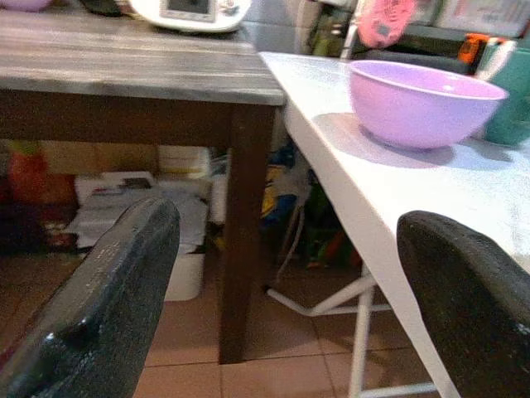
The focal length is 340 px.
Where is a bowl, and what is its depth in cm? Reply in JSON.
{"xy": [411, 105], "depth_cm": 28.6}
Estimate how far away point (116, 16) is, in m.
0.84
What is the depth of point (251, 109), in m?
0.47
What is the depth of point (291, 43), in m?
1.06
